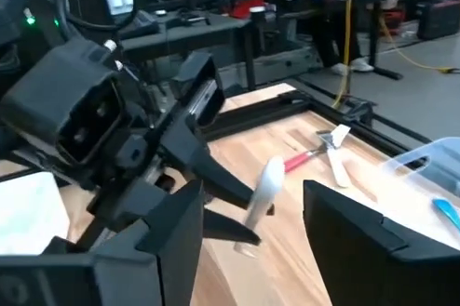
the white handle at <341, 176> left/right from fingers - 16.0 cm right
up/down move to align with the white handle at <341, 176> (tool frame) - 15.8 cm down
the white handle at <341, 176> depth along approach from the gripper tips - 31.1 cm
